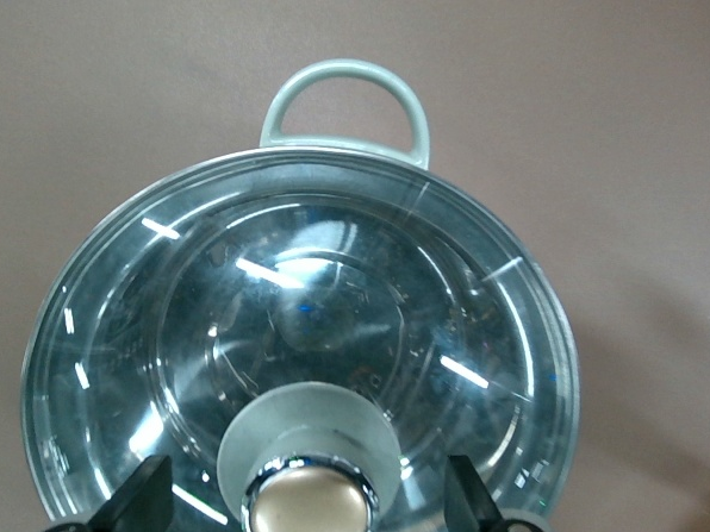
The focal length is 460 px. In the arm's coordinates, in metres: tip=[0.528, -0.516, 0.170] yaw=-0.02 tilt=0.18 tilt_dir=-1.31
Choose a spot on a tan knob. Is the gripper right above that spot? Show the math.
Tan knob: at (309, 508)
Spot straight below the gripper: (309, 465)
Gap right in the image ≈ 0.000 m
Gap up in the image ≈ -0.002 m
Image right, in the arm's axes = (cos(yaw), sin(yaw)) = (cos(-0.02), sin(-0.02)) = (1.000, -0.020)
Image up, in the arm's axes = (-sin(yaw), cos(yaw)) = (0.020, 1.000)
Move = gap right · image right + gap up · image up = 0.000 · (1.000, -0.020) + (-0.002) · (0.020, 1.000) = (0.000, -0.002) m
Goal = tip + move = (0.528, -0.516) + (0.000, -0.002) = (0.528, -0.518) m
Length of the move = √(0.000² + (-0.002)²) = 0.002 m
Lined up (within 0.02 m)? 0.002 < 0.02, so yes
